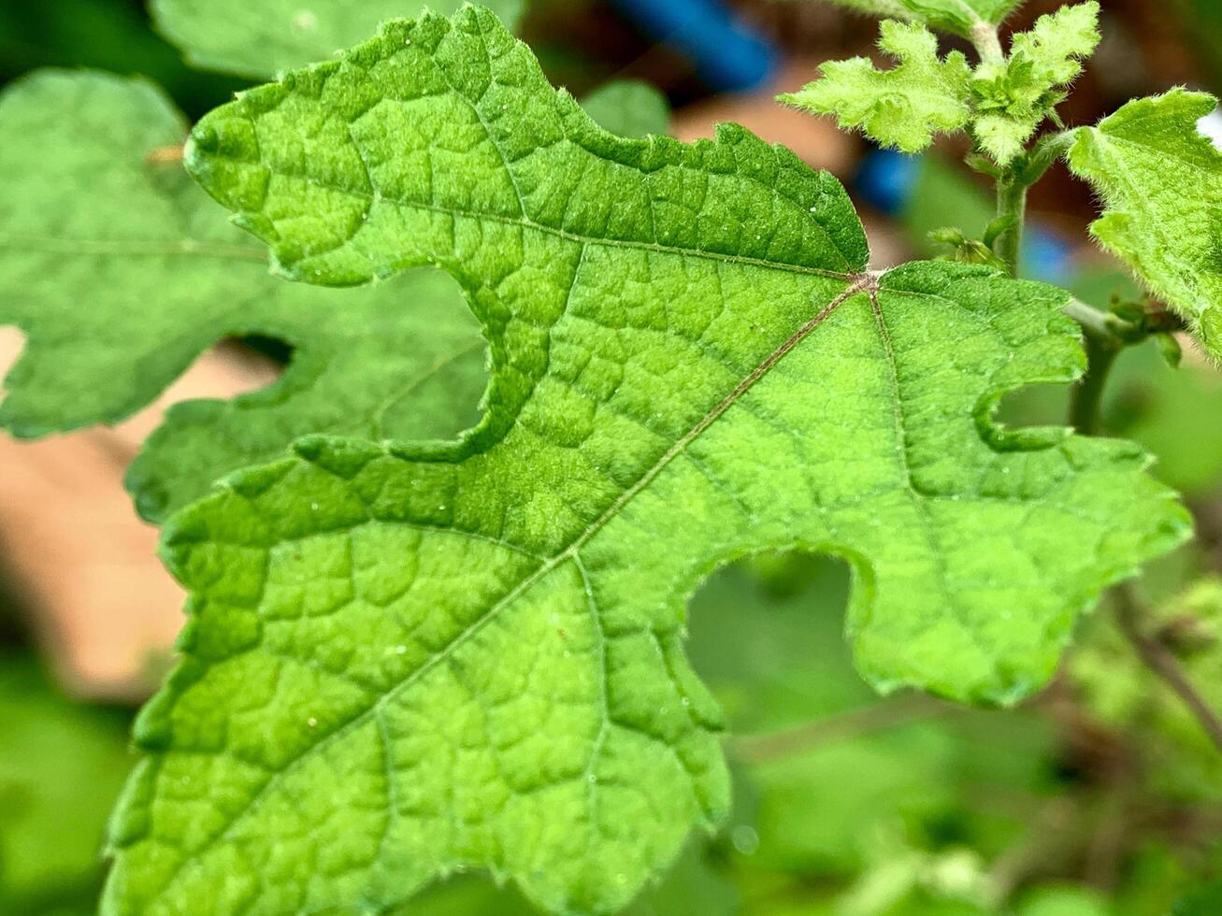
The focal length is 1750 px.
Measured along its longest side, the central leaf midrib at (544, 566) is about 2.4 inches.
